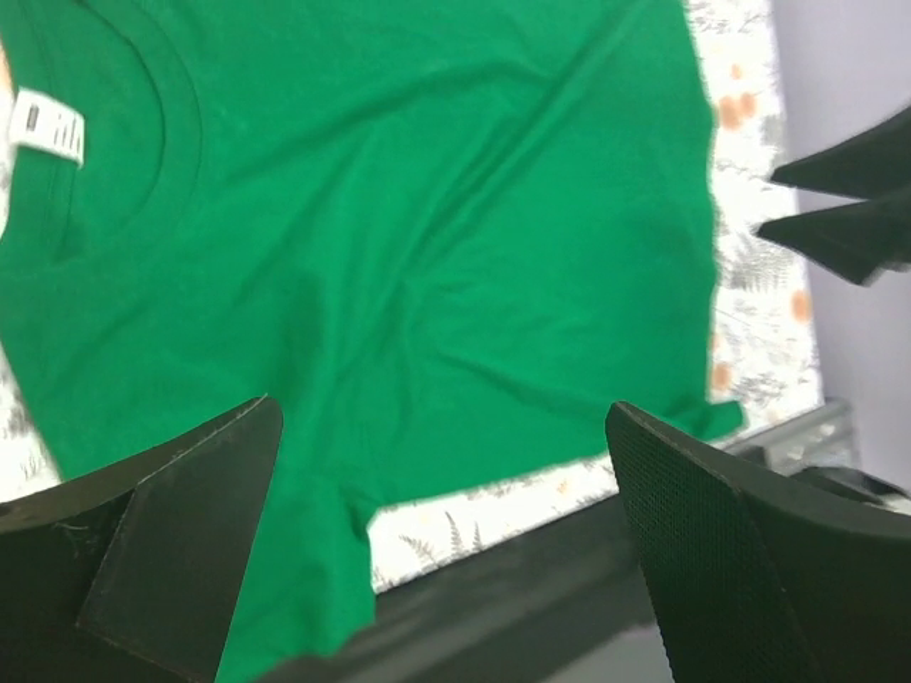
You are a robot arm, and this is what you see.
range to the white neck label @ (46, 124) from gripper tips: 26.9 centimetres
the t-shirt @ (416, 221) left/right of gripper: Left
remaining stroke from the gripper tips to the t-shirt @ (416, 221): 22.9 centimetres
